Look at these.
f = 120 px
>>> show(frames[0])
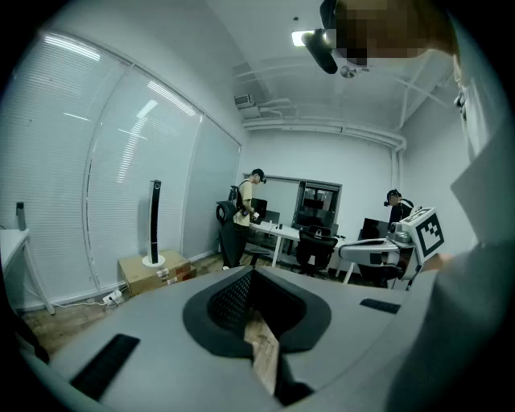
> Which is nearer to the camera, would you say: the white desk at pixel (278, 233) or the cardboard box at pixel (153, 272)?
The cardboard box
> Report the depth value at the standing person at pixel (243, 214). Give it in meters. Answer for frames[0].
1.83m
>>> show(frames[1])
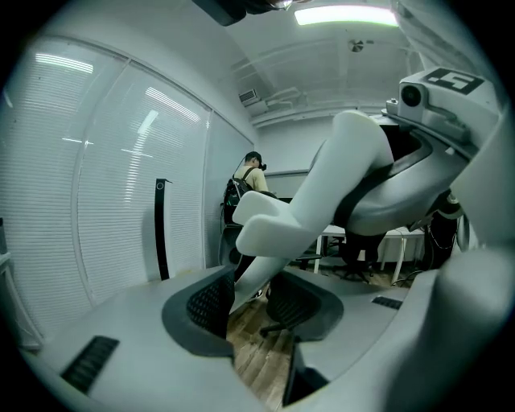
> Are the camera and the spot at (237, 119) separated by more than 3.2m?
No
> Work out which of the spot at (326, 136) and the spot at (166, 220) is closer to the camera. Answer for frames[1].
The spot at (166, 220)
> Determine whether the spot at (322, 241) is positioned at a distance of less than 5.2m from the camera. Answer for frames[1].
Yes
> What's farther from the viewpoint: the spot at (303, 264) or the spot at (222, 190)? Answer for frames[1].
The spot at (222, 190)
